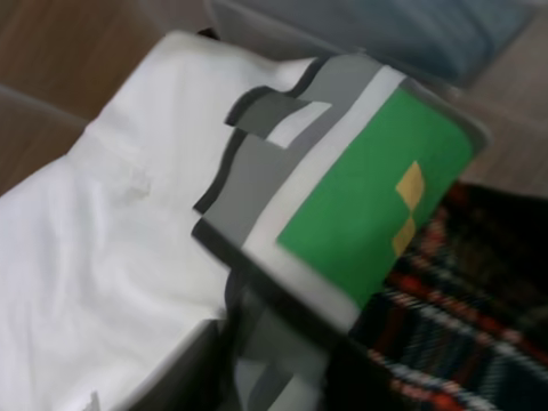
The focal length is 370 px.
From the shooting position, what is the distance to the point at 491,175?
0.198 metres

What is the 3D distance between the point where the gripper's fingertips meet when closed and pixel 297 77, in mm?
73

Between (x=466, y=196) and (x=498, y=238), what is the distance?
0.018 metres

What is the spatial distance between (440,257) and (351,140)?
7.0 centimetres

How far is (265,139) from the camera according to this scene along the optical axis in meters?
0.097

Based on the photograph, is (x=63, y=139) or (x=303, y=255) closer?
(x=303, y=255)

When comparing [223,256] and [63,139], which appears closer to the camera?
[223,256]

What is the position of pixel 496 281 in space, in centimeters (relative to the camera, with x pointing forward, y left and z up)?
(13.8, -8.4, -2.9)

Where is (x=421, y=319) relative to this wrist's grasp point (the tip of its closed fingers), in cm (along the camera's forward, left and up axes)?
(3.7, -5.4, -0.7)

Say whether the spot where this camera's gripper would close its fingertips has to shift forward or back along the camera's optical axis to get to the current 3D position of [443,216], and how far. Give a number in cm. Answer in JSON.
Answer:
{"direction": "forward", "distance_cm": 3.8}

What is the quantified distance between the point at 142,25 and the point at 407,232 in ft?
0.883

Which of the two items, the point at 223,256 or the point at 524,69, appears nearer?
the point at 223,256

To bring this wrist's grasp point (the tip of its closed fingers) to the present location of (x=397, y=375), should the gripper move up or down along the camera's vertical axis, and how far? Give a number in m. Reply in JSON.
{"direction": "down", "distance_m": 0.027}

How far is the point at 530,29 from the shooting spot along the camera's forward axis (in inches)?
8.01

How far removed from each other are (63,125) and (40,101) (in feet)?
0.109

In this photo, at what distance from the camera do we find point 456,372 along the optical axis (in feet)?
0.455

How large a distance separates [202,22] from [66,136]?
0.134 metres

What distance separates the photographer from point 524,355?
0.141 metres

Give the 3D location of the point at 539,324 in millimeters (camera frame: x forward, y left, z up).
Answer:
(138, -100, -45)

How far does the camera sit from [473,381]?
14.0 cm

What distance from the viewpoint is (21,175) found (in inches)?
11.36

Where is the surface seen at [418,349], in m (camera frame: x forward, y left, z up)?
(0.132, -0.052, -0.052)

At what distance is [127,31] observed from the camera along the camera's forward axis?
0.280m

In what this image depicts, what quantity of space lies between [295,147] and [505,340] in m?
0.119

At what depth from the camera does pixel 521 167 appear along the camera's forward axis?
0.195 meters

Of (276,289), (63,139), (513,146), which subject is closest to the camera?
(276,289)

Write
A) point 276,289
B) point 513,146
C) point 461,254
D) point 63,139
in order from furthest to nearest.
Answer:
point 63,139 > point 513,146 > point 461,254 > point 276,289
